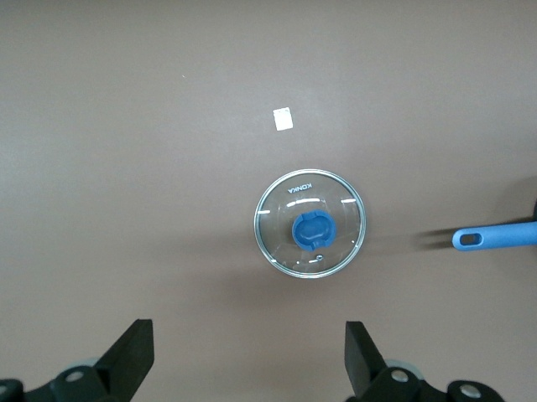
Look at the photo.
Question: Is the blue knob at (314, 226) positioned to the left or right of the gripper in this frame?
Answer: right

Question: How far does the TCP still need to travel forward to reach the level of the blue knob at (314, 226)? (in inches)
Answer: 11.5 inches

